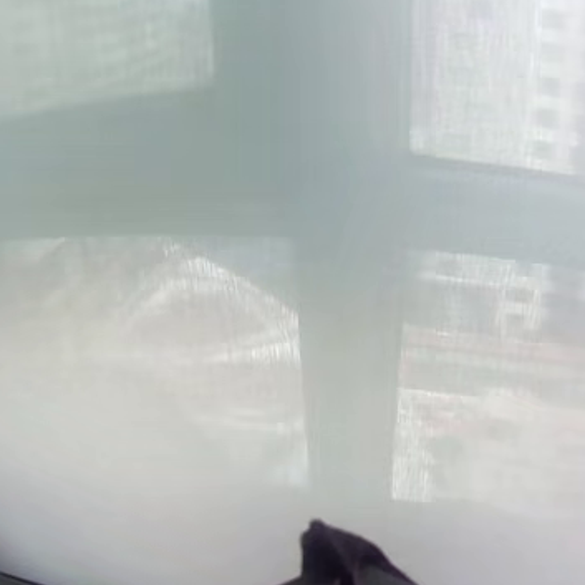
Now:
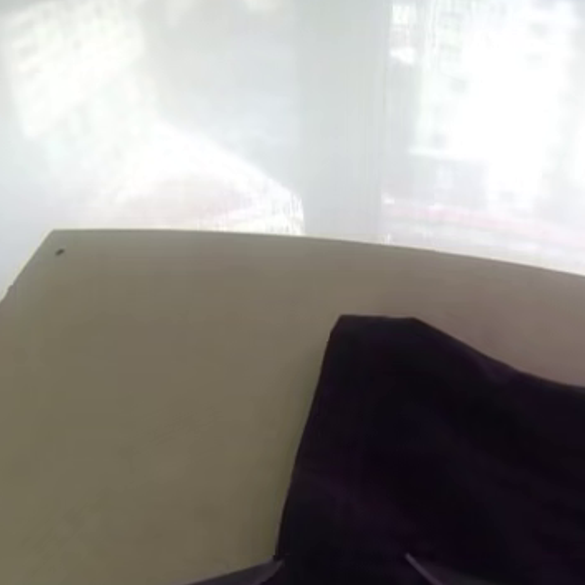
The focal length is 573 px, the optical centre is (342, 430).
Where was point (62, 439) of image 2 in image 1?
out of view
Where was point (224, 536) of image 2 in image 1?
out of view
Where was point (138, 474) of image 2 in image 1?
out of view
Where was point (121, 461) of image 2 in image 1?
out of view
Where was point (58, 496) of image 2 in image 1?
out of view
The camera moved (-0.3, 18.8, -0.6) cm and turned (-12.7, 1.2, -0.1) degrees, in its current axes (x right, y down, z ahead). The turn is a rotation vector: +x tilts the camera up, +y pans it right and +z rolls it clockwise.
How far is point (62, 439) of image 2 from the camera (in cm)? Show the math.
In image 1: out of view, so can't triangulate
Estimated depth ~ 26.2 cm
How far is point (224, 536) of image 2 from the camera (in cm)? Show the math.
In image 1: out of view, so can't triangulate
Estimated depth ~ 23.5 cm
